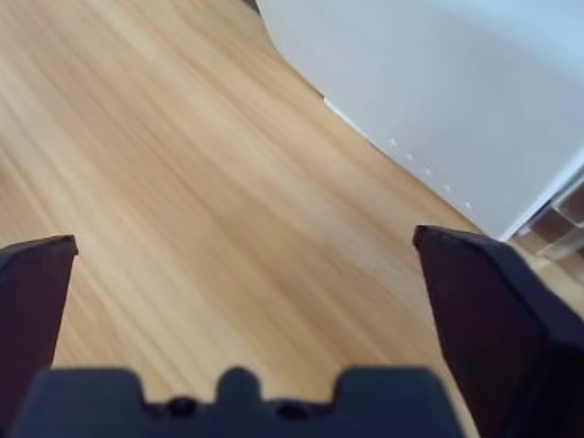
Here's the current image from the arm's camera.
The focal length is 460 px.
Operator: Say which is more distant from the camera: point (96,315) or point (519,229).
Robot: point (96,315)
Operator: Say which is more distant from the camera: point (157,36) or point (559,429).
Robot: point (157,36)
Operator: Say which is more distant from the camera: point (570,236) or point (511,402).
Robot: point (570,236)
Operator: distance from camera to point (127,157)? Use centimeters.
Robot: ~30.2 cm
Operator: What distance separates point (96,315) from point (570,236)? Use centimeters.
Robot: ~25.2 cm
